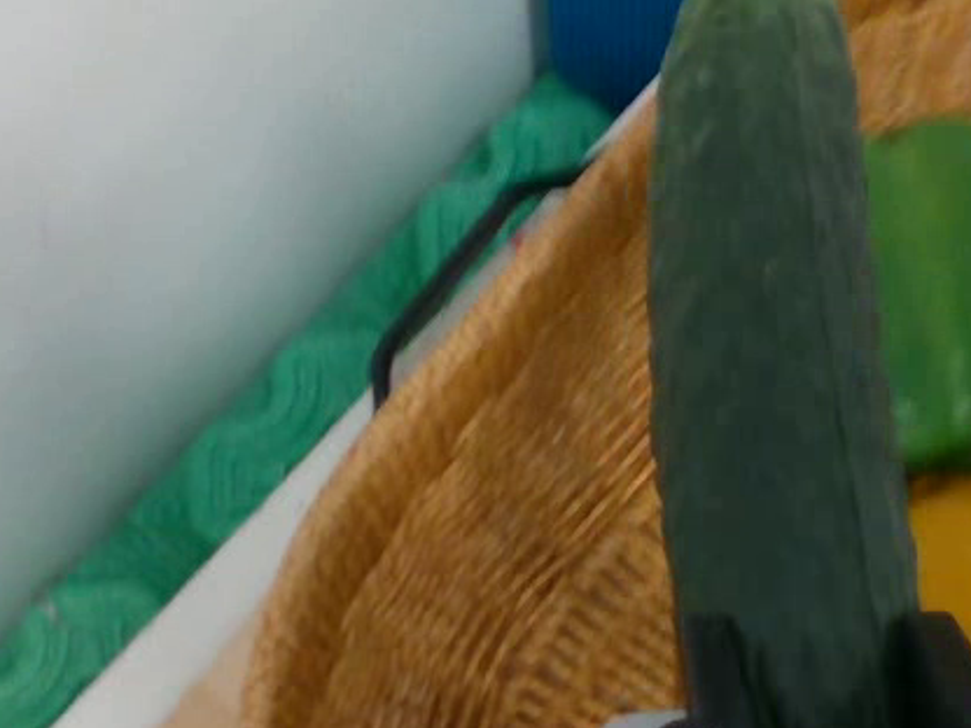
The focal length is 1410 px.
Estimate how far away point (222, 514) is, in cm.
60.9
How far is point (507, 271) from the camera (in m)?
0.313
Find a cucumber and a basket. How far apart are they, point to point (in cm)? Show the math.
Cucumber: pixel (780, 446), depth ≈ 19.0 cm
Basket: pixel (449, 607), depth ≈ 35.0 cm
Gap across the image ≈ 6.8 cm
Depth gap = 35.0 − 19.0 = 16.0 cm
Total distance = √(gap across the image² + depth gap²) = √(6.8² + 16.0²) = 17.4 cm
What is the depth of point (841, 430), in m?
0.193
